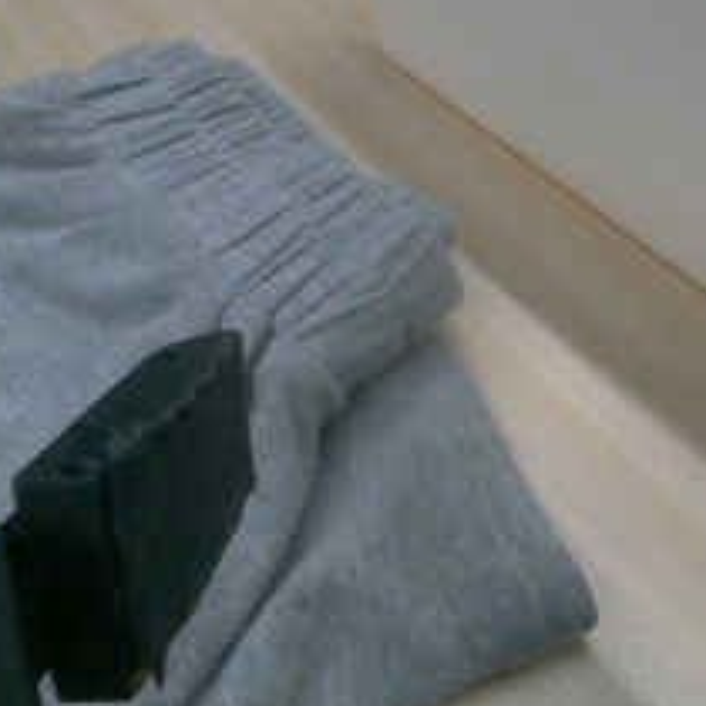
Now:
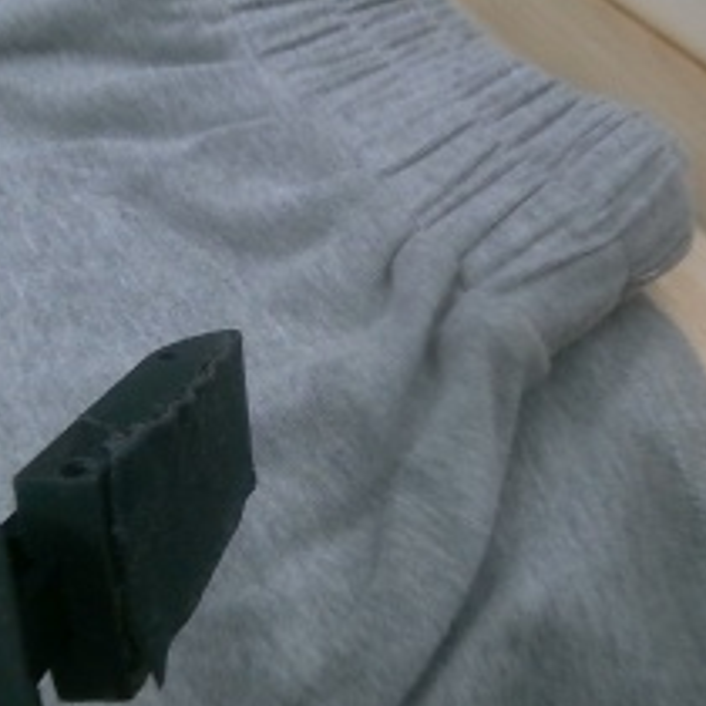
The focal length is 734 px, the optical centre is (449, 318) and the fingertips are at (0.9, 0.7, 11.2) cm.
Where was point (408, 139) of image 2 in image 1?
[237, 224]
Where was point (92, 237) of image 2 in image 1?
out of view
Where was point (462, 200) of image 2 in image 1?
[274, 270]
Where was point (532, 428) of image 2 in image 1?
[341, 447]
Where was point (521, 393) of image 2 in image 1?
[322, 417]
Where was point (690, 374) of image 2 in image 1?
[466, 397]
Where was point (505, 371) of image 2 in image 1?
[300, 400]
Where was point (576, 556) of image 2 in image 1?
[353, 536]
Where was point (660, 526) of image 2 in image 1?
[426, 512]
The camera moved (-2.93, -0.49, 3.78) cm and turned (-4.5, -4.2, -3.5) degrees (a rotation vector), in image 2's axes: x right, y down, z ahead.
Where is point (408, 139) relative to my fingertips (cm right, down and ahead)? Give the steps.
Same point in image 1: (237, 224)
Lens distortion: small
With the camera's turn undone = (237, 224) rotated by (4.5, 4.2, 3.5) degrees = (299, 156)
Parallax in x = 299 - 408 = -109 px
Pixels from centre = 299 - 449 = -150 px
Depth = (focal length * move right - pixels from centre * move ahead) / parallax = (734 * (-2.93) - (-150) * 3.78) / (-109) = (-2150.62 - (-567)) / (-109) = -1583.62 / (-109) = 14.5 cm
Right of the camera = (x - centre x) * depth / focal length = (408 - 449) * 14.5 / 734 = -0.8 cm
Down from the camera = (y - centre y) * depth / focal length = (139 - 318) * 14.5 / 734 = -3.5 cm
Offset = (right, down, depth) - fingertips = (-0.8, -3.5, 14.5) - (0.9, 0.7, 11.2) = (-1.7, -4.2, 3.3) cm
Between the fingers? no
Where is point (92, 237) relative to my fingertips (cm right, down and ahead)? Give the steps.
Same point in image 1: out of view, so can't triangulate
Depth ~ 15.2 cm
Right of the camera = (x - centre x) * depth / focal length = (92 - 449) * 15.2 / 734 = -7.4 cm
Down from the camera = (y - centre y) * depth / focal length = (237 - 318) * 15.2 / 734 = -1.7 cm
Offset = (right, down, depth) - fingertips = (-7.4, -1.7, 15.2) - (0.9, 0.7, 11.2) = (-8.3, -2.4, 4.0) cm
Between the fingers? no
